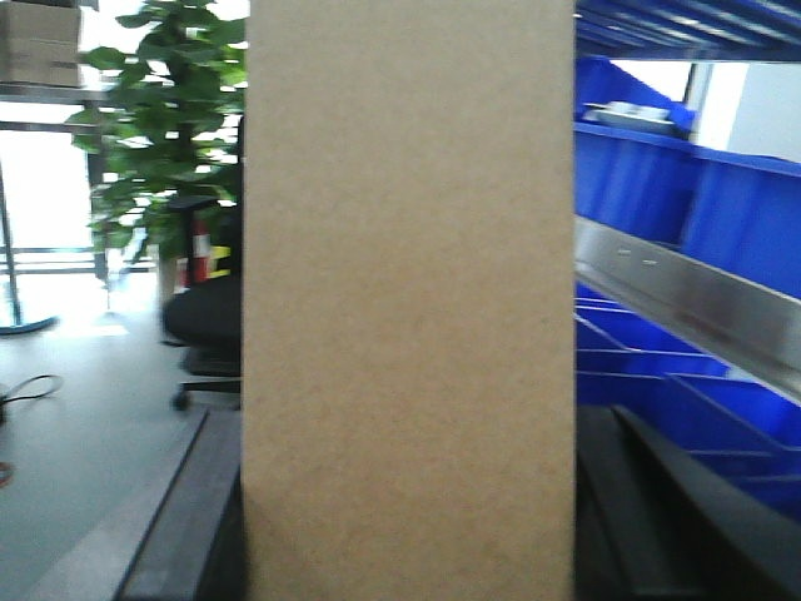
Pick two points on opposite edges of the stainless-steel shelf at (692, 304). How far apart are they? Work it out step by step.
Physical size ≈ 10.8 cm
Edge pixels: (675, 334), (713, 268)
Size in the image = √((713 - 675)² + (334 - 268)²) = 76 px
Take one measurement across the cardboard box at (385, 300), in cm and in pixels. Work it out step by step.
Physical size ≈ 4.6 cm
Edge pixels: (244, 300), (571, 300)
Size in the image = 571 - 244 = 327 px
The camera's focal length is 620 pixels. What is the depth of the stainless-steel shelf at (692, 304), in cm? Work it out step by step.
Depth = focal length · physical size / size in the image = 620 · 10.8 / 76 = 88.1 cm
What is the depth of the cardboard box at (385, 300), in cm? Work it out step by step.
Depth = focal length · physical size / size in the image = 620 · 4.6 / 327 = 8.7 cm
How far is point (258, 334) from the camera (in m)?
0.09
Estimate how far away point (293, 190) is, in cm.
8.7
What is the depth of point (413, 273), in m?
0.09
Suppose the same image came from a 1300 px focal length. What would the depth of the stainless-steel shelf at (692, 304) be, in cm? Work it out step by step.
Depth = focal length · physical size / size in the image = 1300 · 10.8 / 76 = 184.7 cm
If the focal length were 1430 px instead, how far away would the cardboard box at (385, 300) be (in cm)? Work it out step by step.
Depth = focal length · physical size / size in the image = 1430 · 4.6 / 327 = 20.1 cm
